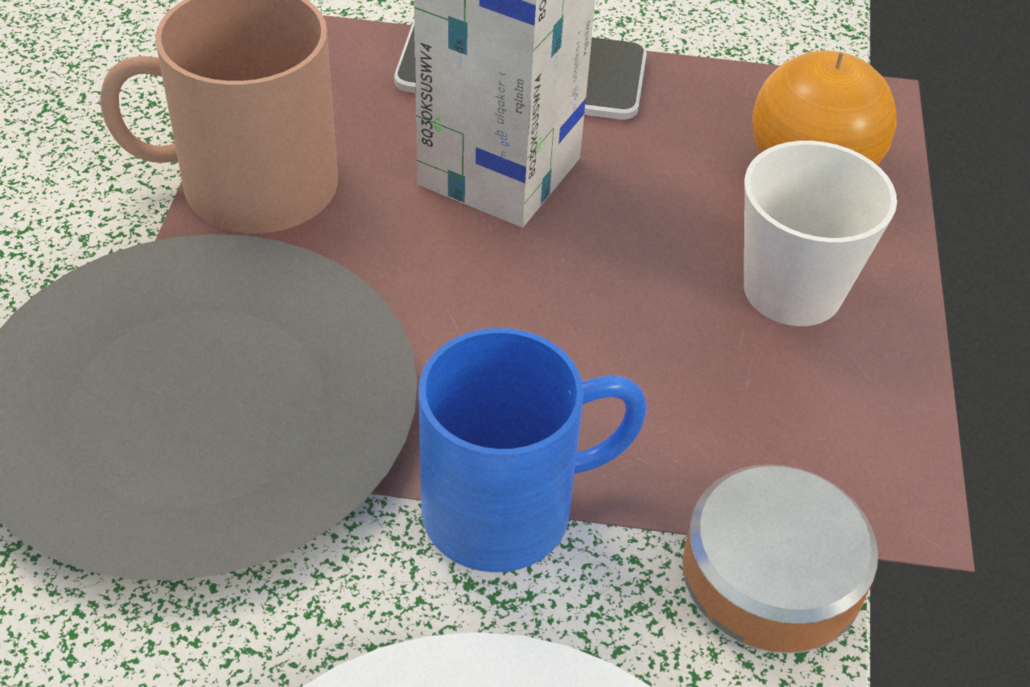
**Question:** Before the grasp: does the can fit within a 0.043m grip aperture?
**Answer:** nope

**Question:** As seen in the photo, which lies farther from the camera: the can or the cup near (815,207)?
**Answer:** cup

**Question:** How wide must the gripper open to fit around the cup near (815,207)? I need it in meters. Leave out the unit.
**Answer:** 0.071

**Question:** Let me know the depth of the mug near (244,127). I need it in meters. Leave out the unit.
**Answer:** 0.721

